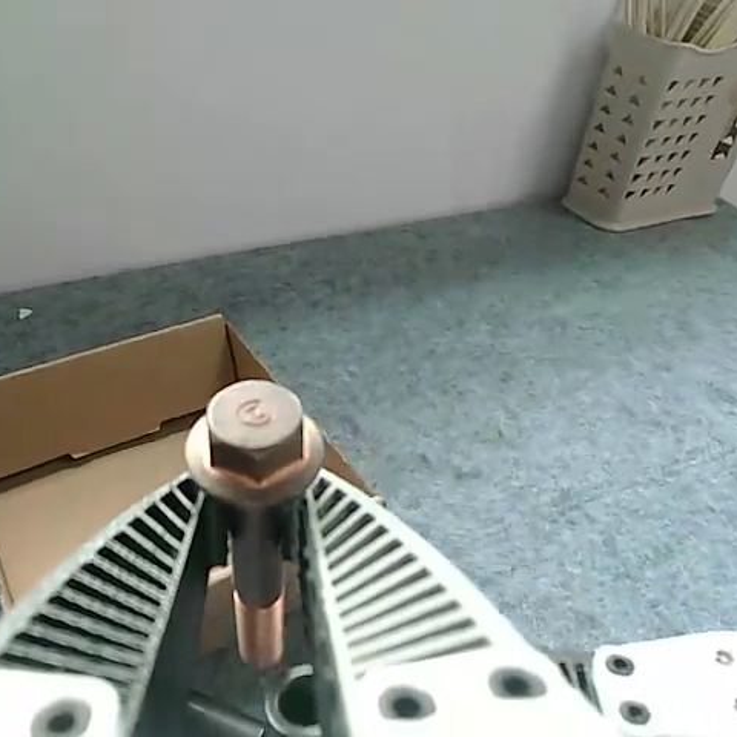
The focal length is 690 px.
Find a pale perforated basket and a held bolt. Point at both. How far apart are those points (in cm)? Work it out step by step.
Pale perforated basket: at (674, 129), depth ≈ 57.7 cm
Held bolt: at (255, 439), depth ≈ 11.0 cm
Difference across the image ≈ 39.3 cm
Depth difference = 57.7 − 11.0 = 46.7 cm
Distance = √(difference across the image² + depth difference²) = √(39.3² + 46.7²) = 61.0 cm
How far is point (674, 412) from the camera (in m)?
0.430
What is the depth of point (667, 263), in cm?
58.3
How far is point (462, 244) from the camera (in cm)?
58.7
